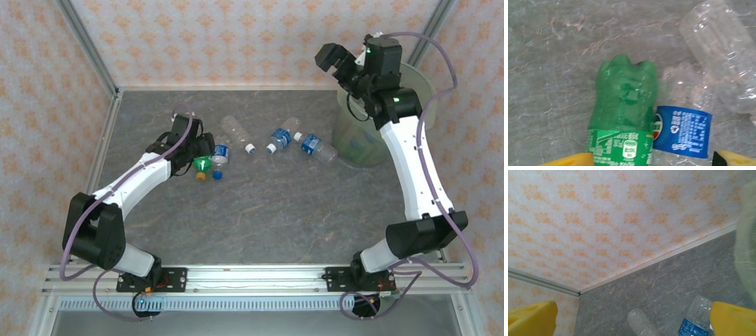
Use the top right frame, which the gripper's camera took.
Let me know the depth of the blue label at x=683, y=132. Measure in cm.
17.8 centimeters

Measured side to side, is the blue label at x=683, y=132 larger than 2 centimeters? Write 1 for yes and 0 for no.
1

Tell me the distance from the viewpoint to the green bottle at x=622, y=132. Measure in cm.
16.4 centimeters

